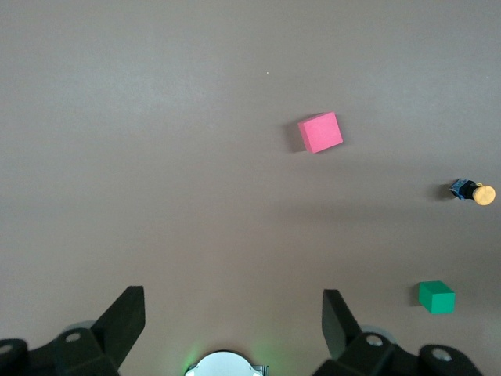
Q: Which way should I push the green cube seen at <437, 298> to get it farther from the pink cube seen at <321, 132>: left or right, from the camera's view?
A: Right
Q: Someone named the side of the green cube seen at <437, 298> that the pink cube seen at <321, 132> is on and got it right. Which side did they name, left or right?
A: Left
